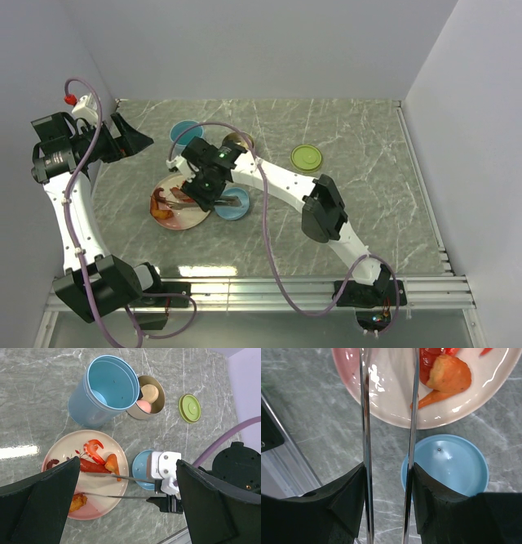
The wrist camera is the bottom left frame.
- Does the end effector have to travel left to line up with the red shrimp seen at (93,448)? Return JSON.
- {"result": true}
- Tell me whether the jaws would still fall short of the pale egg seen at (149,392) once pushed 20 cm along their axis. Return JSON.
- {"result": true}
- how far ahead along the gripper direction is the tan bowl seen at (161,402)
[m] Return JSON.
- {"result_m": 0.330}
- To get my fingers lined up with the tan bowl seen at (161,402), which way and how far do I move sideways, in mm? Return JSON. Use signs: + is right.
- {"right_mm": 85}
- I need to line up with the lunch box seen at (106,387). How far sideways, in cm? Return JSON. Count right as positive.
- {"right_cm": -6.4}
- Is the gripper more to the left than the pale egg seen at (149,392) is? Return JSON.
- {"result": true}
